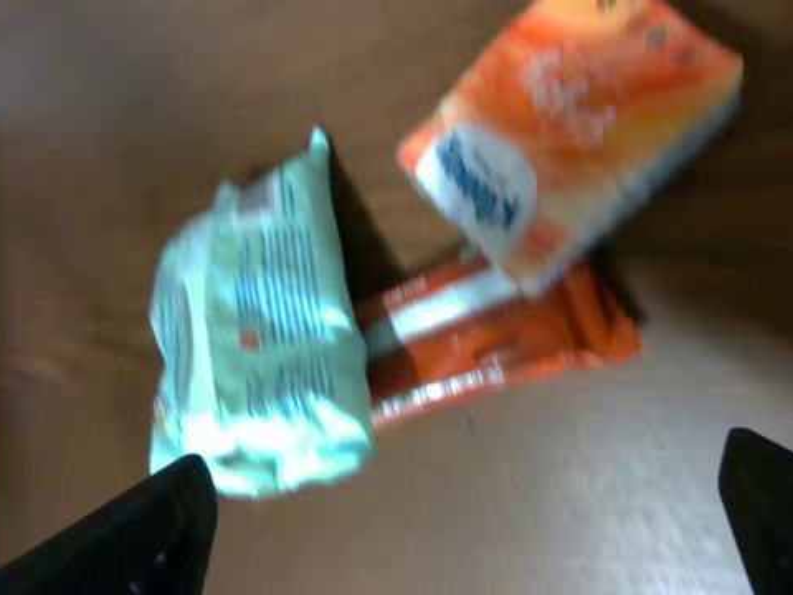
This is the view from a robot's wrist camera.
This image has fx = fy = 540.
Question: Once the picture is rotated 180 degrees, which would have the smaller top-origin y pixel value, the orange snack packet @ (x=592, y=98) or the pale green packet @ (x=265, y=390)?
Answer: the pale green packet

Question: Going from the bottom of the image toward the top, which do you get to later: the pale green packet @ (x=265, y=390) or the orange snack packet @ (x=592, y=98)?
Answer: the orange snack packet

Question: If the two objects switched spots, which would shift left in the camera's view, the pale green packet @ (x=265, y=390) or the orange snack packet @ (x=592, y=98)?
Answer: the orange snack packet

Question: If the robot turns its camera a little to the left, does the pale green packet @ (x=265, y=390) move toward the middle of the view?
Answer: yes

